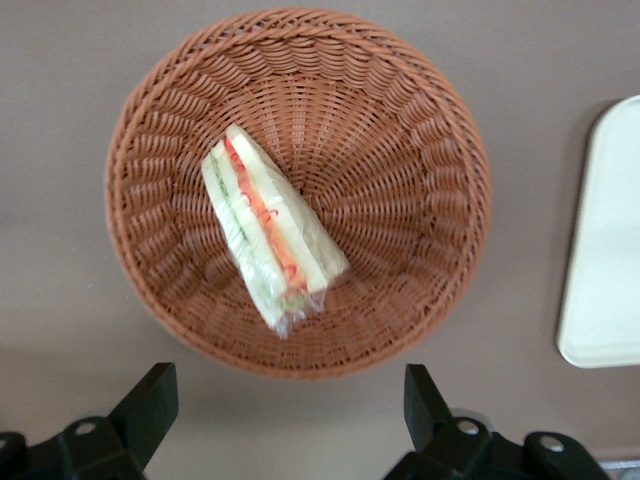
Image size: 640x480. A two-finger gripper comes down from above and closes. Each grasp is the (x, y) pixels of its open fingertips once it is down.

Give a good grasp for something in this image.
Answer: [[233, 291], [320, 214]]

